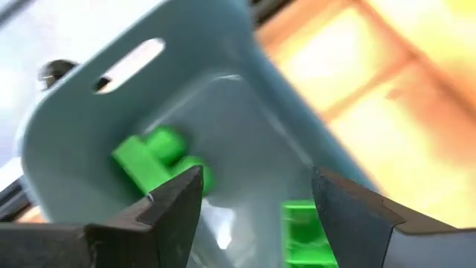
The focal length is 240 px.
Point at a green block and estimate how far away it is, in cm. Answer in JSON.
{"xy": [146, 170], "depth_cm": 16.5}
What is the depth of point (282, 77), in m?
0.14
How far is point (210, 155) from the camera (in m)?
0.18
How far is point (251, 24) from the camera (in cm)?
12.6
